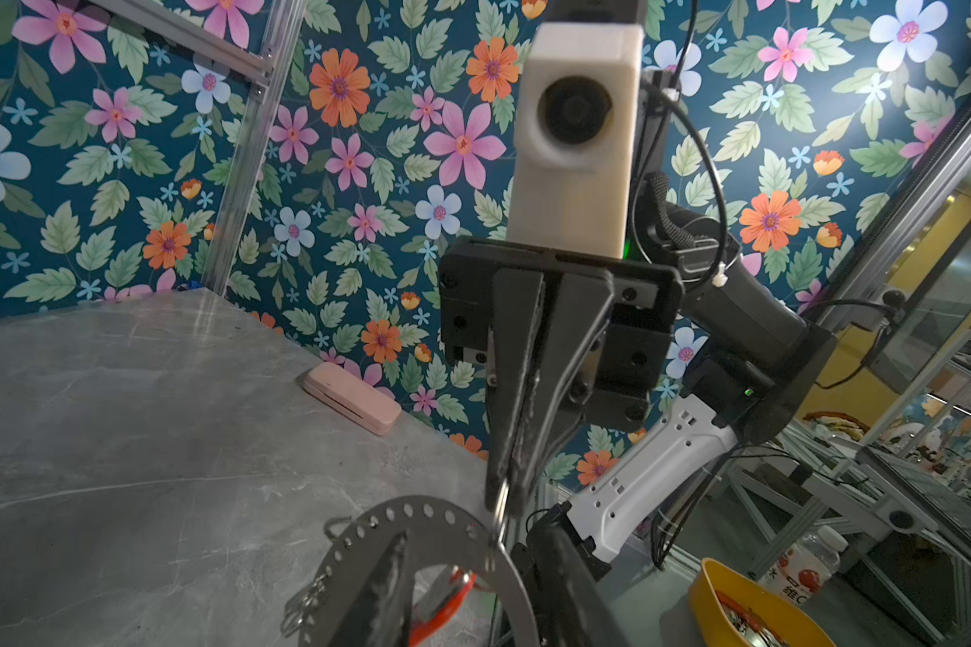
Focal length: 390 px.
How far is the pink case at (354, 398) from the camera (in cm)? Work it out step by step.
Actual size ≈ 16.4 cm
Opposite edges: (310, 371), (393, 423)
Apparent size = √((393 − 310)² + (423 − 371)²) = 98 px
Distance = focal length × actual size / apparent size = 390 × 16.4 / 98 = 65.3 cm
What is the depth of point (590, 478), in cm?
77.5
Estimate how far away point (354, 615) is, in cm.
6.7
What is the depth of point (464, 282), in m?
0.170
